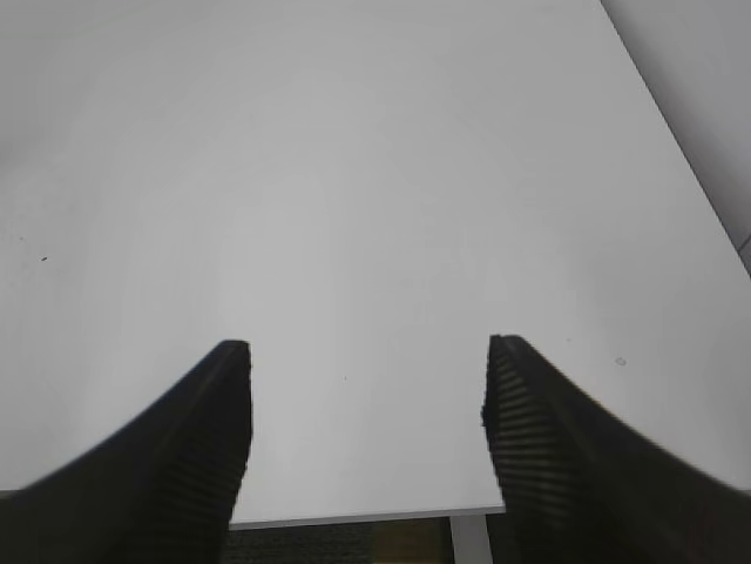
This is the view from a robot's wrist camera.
Distance, please: fingertips to the white leg @ column 469, row 541. Answer: 330 millimetres
